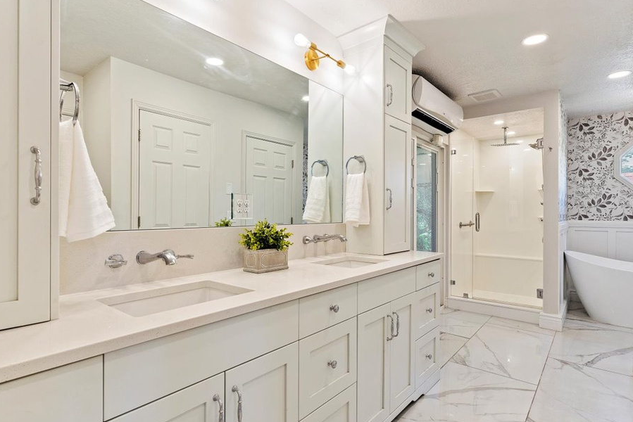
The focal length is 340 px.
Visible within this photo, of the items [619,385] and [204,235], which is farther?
[619,385]

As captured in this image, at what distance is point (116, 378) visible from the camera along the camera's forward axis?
0.81 meters

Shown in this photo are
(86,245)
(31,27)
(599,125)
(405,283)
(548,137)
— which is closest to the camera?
(31,27)

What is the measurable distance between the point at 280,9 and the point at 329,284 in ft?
5.31

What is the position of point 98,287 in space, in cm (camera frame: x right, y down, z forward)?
(-81, 28, 127)

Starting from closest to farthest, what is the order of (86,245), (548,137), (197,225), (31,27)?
(31,27)
(86,245)
(197,225)
(548,137)

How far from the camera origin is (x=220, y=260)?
5.54 feet

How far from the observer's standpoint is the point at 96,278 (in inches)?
49.9

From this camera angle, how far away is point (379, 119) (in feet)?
7.52

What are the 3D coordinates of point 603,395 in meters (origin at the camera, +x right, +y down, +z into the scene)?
(1.85, 1.19, 2.21)

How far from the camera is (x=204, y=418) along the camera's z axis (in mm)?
987

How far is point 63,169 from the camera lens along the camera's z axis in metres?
1.07

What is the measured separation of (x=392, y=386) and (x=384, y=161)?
4.47ft

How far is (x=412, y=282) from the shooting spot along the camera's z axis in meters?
2.04

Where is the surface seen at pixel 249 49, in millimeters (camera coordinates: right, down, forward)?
(-360, -870, 1836)

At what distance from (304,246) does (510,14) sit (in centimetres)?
195

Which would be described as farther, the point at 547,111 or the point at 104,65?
the point at 547,111

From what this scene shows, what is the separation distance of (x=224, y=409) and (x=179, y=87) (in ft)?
4.36

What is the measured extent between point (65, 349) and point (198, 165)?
3.33 ft

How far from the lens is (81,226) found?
110 cm

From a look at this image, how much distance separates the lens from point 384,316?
5.80 ft

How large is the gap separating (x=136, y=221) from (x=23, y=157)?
0.57 metres

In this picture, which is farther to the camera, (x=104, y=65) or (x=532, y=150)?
(x=532, y=150)
